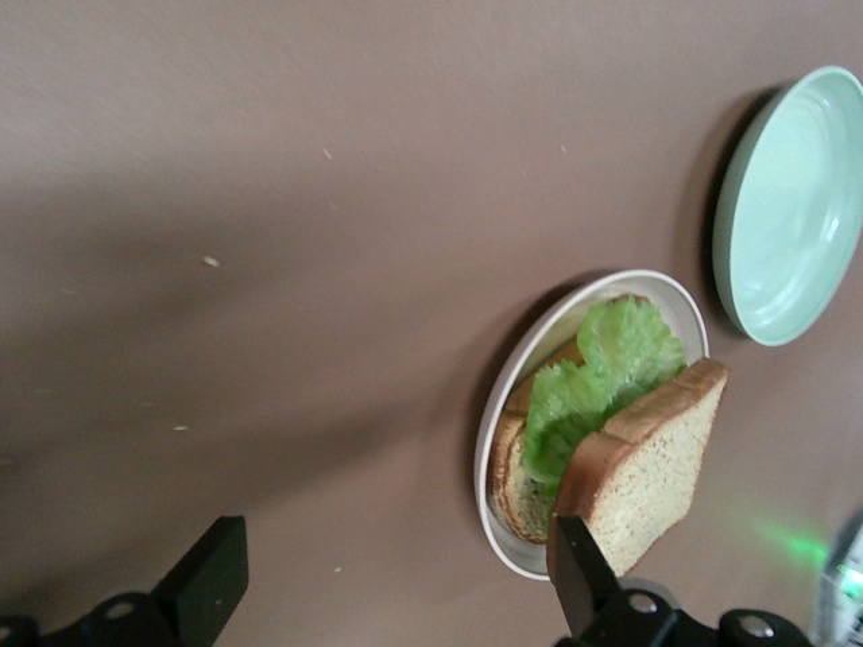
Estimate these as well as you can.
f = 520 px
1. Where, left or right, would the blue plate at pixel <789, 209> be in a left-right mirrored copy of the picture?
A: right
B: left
B
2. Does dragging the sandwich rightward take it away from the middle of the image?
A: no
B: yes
B
